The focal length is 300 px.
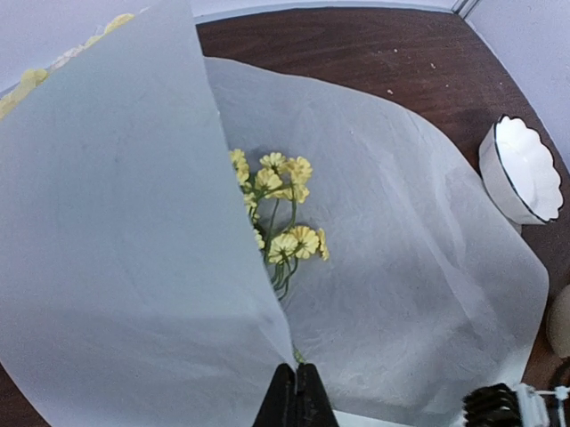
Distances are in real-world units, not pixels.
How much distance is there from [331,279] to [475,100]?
1.085 ft

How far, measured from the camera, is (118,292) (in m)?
0.172

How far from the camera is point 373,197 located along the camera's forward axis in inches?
10.04

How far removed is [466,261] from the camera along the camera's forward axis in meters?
0.257

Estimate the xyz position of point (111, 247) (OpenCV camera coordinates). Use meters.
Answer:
(-0.121, 0.017, 0.176)

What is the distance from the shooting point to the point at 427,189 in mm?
270

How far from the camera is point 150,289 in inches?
6.93

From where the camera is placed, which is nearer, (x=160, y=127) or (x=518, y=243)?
(x=160, y=127)

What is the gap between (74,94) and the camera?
7.54 inches

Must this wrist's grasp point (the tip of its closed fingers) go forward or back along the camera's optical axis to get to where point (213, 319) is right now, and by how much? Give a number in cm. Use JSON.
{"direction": "forward", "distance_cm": 8.5}

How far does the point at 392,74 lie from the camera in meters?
0.314

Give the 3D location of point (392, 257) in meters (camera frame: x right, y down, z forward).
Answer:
(0.084, 0.029, 0.242)

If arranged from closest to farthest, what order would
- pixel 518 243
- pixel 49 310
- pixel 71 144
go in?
1. pixel 49 310
2. pixel 71 144
3. pixel 518 243

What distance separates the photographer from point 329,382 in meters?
0.203

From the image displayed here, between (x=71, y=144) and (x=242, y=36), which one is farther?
(x=242, y=36)

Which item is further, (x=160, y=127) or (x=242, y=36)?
(x=242, y=36)

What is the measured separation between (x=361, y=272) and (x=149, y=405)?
0.186 metres

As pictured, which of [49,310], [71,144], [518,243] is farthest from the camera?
[518,243]

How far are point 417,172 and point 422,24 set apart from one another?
0.986 feet

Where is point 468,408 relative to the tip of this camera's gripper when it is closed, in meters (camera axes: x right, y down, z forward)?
(0.090, 0.043, 0.022)

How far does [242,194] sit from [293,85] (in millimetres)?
141

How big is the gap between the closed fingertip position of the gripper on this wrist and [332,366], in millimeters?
130

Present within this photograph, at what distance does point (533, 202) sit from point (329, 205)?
0.283 meters

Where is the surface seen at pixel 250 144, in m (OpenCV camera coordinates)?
(-0.035, -0.066, 0.245)

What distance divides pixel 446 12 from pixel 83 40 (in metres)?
0.595

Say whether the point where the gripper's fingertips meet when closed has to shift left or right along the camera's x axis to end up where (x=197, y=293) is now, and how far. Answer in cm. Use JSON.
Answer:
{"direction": "left", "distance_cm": 6.1}

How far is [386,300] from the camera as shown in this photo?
0.756ft
